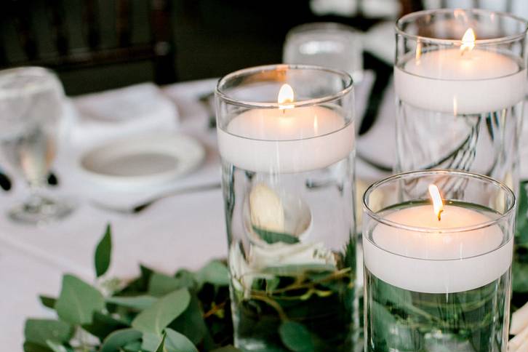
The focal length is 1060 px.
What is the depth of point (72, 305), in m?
0.74
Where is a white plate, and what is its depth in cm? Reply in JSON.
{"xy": [142, 161], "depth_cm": 110.1}
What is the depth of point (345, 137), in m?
0.64
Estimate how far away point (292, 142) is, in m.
0.62
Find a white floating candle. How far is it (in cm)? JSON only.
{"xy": [437, 250], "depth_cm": 56.5}
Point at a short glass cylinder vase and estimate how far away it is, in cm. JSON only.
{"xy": [292, 228], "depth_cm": 65.0}
